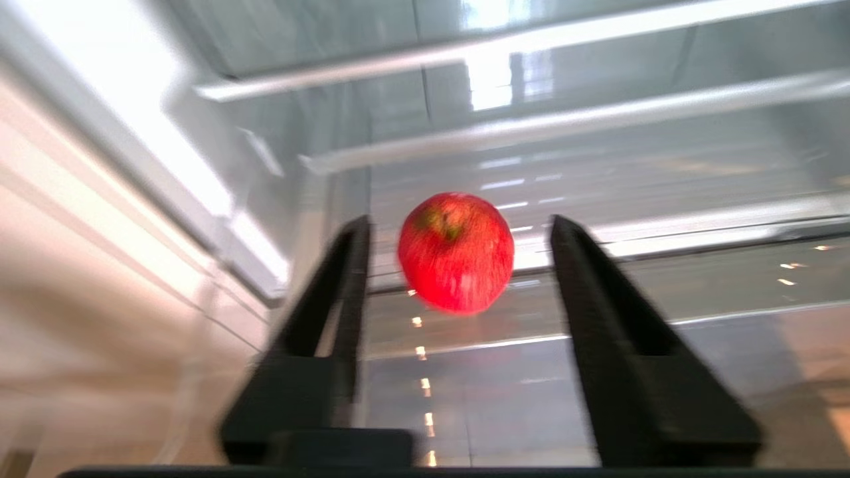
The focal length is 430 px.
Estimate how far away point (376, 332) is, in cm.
39.0
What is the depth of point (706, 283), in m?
0.36
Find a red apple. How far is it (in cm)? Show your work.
Position in the image: (455, 241)
Edge pixels: (399, 242), (512, 263)
Apparent size = √((512 − 399)² + (263 − 242)²) = 115 px
Physical size ≈ 7.3 cm
Distance = focal length × physical size / apparent size = 430 × 7.3 / 115 = 27.3 cm
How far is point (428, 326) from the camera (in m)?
0.39
